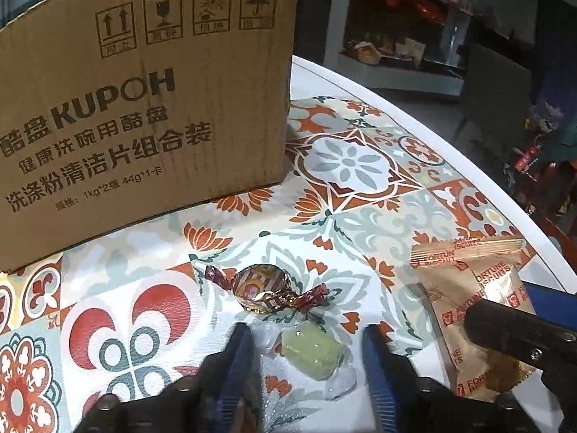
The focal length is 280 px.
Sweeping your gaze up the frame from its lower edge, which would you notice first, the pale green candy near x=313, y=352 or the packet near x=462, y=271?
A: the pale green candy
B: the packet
A
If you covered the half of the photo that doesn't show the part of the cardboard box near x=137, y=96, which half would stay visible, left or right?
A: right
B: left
B
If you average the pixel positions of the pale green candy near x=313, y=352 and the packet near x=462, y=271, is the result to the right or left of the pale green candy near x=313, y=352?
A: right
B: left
A
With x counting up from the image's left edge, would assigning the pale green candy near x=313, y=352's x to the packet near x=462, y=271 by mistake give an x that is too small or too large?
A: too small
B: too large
A
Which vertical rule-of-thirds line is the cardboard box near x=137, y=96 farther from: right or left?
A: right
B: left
A
